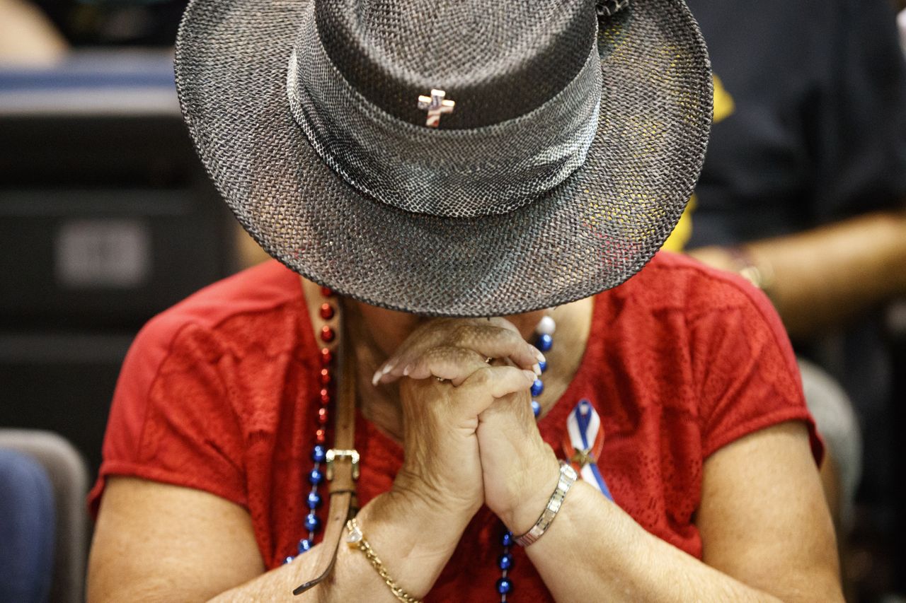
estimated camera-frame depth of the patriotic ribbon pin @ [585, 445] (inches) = 40.5
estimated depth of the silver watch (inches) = 38.0
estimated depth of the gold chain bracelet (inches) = 38.1
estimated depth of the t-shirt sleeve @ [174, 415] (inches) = 40.5
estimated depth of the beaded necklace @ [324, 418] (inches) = 41.1
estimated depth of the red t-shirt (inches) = 41.1
